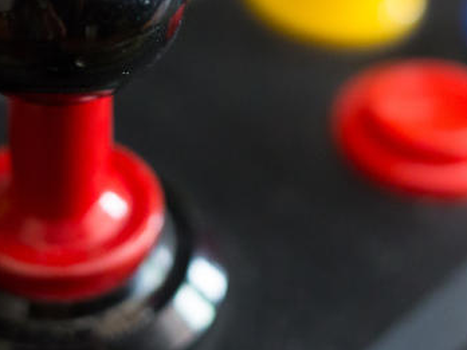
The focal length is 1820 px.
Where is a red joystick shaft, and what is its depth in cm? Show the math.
Location: (59, 201)
Opposite edges: (43, 298), (78, 97)
Size in pixels = √((78 − 43)² + (298 − 97)²) = 204 px
Real size ≈ 2.8 cm
Depth = focal length × real size / size in pixels = 1820 × 2.8 / 204 = 25.0 cm
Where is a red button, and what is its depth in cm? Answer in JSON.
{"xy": [434, 130], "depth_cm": 28.9}
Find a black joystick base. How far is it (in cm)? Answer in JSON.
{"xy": [54, 331], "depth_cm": 24.5}
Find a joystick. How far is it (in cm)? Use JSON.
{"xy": [61, 179], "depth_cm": 24.4}
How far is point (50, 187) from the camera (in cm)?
24.5
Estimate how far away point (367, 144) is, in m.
0.29
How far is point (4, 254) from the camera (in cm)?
24.7
